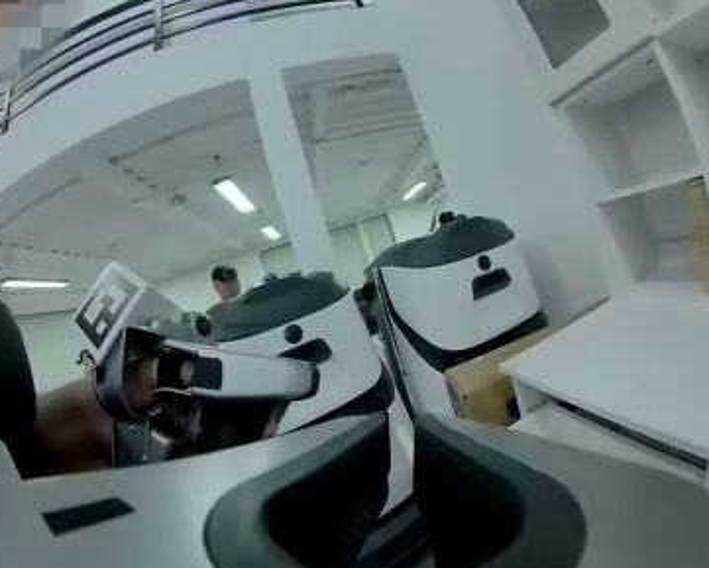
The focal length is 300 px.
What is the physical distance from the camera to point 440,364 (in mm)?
970

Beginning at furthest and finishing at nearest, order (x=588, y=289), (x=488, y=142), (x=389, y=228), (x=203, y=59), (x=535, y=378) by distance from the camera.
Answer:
1. (x=389, y=228)
2. (x=203, y=59)
3. (x=488, y=142)
4. (x=588, y=289)
5. (x=535, y=378)

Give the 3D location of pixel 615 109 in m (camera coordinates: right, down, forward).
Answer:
(0.718, -0.490, 0.554)

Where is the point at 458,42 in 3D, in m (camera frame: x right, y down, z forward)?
(0.473, -1.179, 1.120)

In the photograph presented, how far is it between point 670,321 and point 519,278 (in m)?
0.618

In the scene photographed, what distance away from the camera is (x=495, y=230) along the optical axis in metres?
0.995

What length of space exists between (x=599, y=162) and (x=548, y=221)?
50.8cm

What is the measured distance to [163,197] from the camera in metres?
3.003

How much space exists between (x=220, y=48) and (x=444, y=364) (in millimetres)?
2232

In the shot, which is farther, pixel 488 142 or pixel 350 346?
pixel 488 142

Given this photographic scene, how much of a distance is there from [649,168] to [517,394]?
2.324ft

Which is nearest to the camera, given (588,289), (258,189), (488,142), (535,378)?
(535,378)

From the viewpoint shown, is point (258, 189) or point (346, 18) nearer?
point (346, 18)

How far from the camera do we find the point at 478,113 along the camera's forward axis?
3.969 ft

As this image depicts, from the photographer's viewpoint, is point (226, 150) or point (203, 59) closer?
point (203, 59)

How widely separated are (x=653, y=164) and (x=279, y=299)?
3.663ft

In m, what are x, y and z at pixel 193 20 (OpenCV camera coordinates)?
(-1.320, -1.974, 1.694)

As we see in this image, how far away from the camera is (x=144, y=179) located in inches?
101.62

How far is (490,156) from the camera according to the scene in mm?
1253

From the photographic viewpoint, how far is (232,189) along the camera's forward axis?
294.5cm

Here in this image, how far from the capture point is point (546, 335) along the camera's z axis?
0.741 m

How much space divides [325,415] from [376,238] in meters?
3.969

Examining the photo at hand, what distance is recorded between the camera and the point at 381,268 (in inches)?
45.97
